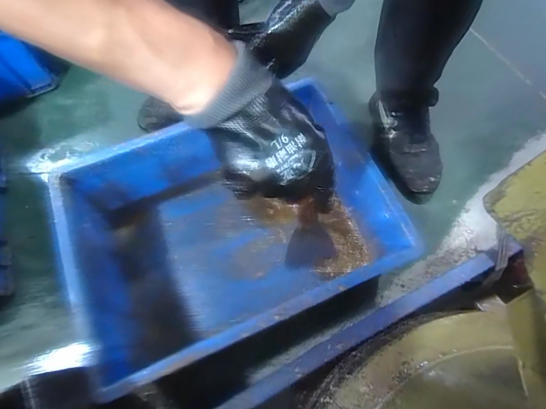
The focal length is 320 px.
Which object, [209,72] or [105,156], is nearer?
[209,72]

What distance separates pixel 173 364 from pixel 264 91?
0.347 m

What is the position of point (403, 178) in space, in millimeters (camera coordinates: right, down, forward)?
(267, -53, 652)

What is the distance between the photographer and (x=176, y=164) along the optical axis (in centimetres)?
59.9

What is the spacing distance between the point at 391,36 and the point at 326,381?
1.888 feet

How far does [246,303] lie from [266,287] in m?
0.046

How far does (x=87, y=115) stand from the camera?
2.452ft

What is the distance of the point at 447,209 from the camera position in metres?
0.660

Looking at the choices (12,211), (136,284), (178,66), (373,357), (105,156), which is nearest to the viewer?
(178,66)

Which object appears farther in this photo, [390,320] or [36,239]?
[36,239]

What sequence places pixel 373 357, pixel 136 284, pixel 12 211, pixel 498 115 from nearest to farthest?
pixel 373 357
pixel 136 284
pixel 12 211
pixel 498 115

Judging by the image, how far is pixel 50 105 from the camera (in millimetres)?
748

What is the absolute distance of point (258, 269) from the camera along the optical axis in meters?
0.605

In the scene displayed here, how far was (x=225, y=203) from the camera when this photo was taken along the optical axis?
0.654 m

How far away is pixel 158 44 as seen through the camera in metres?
0.206

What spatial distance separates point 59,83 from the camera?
2.508 feet

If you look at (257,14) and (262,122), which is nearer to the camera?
(262,122)

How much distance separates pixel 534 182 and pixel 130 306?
0.555 meters

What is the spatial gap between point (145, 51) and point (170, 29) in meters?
0.022

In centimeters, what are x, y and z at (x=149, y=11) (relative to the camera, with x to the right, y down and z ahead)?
(-7.8, -12.1, 19.9)

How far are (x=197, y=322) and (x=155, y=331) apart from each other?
68mm

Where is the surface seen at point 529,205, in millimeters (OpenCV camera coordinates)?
(139, 1, 173)

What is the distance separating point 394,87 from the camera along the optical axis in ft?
1.967
